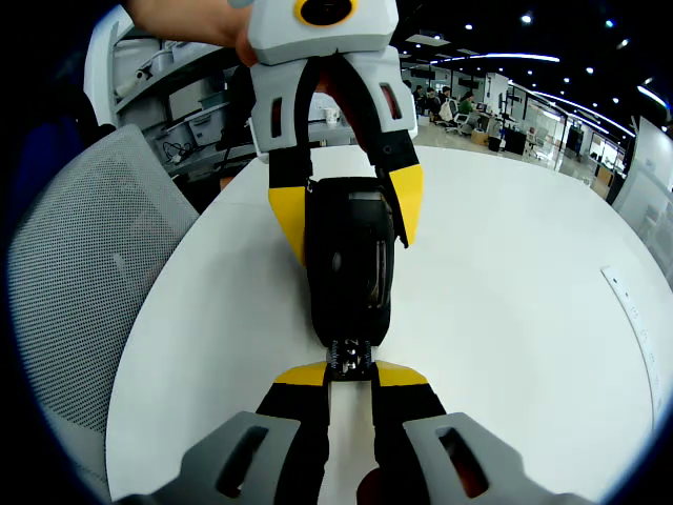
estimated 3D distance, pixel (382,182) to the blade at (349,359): 10.1 centimeters
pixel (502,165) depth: 40.5 centimeters
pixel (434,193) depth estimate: 28.4 centimeters
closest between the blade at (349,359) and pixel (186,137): The blade at (349,359)
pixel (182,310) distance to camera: 15.8 centimeters
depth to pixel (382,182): 12.1 centimeters
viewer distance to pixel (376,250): 10.5 centimeters
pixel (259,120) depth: 10.3 centimeters
